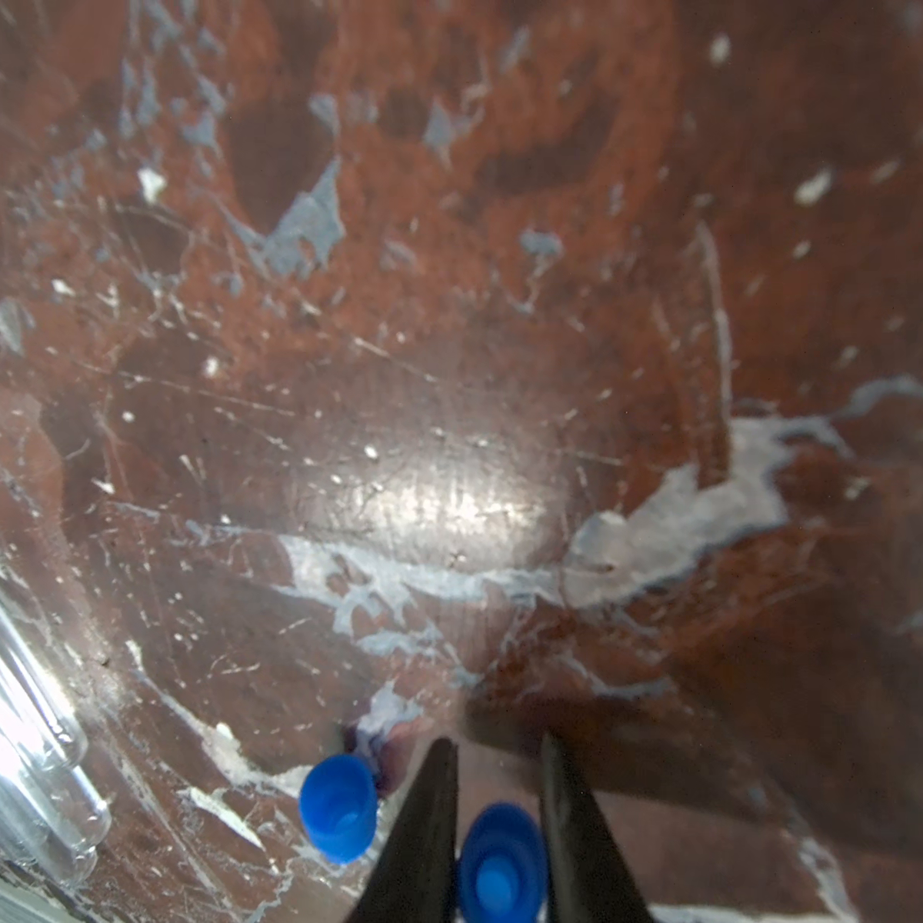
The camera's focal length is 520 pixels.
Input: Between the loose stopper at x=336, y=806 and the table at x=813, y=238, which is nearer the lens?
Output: the table
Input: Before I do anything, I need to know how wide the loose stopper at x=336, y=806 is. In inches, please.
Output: 0.6 in
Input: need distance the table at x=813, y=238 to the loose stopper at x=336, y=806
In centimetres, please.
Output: 12.3 cm
